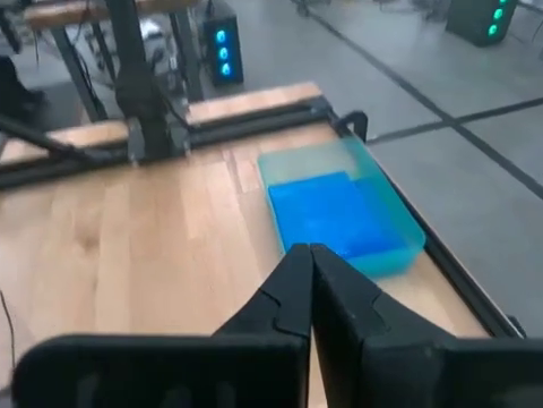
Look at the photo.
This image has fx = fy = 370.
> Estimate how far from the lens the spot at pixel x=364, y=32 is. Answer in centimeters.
approximately 331.9 cm
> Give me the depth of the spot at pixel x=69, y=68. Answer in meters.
approximately 1.800 m
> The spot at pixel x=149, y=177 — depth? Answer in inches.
approximately 27.7 in
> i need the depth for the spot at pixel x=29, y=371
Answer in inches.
approximately 1.4 in
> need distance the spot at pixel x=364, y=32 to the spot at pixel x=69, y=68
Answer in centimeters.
approximately 256.3 cm
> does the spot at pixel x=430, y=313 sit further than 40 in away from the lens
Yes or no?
no
